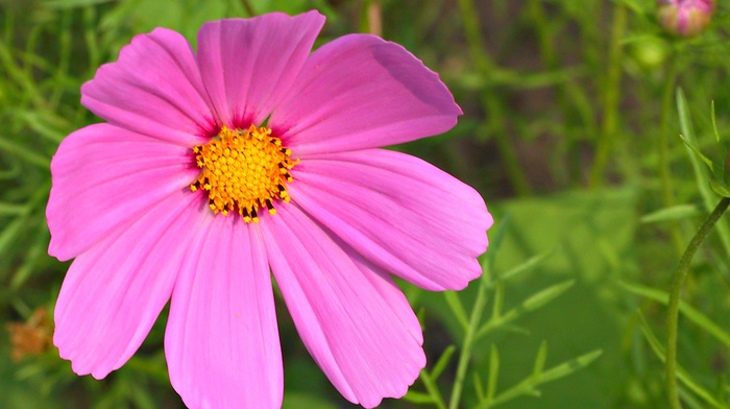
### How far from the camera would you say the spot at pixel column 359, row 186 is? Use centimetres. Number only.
19

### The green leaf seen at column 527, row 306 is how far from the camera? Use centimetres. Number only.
21

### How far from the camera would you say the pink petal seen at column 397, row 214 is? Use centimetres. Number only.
19

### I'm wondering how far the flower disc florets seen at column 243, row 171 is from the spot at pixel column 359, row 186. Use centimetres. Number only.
2

